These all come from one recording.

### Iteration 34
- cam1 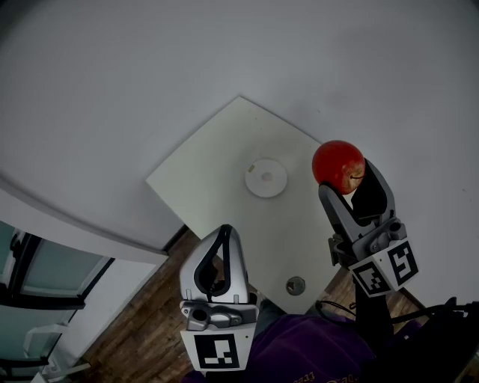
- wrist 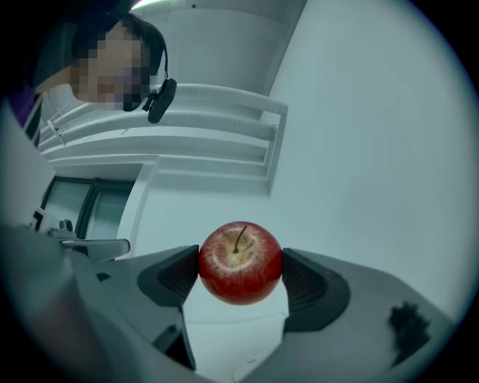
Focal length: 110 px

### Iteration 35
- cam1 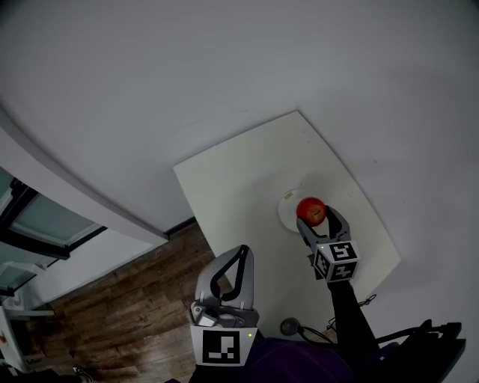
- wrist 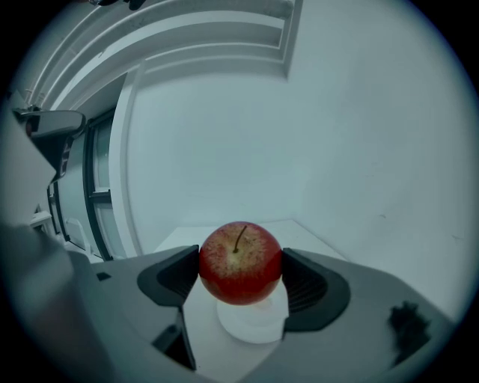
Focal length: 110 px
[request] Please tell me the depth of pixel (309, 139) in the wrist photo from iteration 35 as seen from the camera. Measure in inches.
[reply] 16.6 inches
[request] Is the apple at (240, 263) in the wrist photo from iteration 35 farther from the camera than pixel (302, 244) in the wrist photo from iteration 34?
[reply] No
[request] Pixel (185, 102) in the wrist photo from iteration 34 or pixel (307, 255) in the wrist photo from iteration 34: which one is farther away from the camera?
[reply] Pixel (185, 102) in the wrist photo from iteration 34
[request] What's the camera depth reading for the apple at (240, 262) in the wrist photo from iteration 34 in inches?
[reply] 2.7 inches
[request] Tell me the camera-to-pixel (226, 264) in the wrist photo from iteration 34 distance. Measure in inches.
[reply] 2.6 inches
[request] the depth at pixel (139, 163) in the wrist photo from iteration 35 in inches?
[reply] 18.1 inches
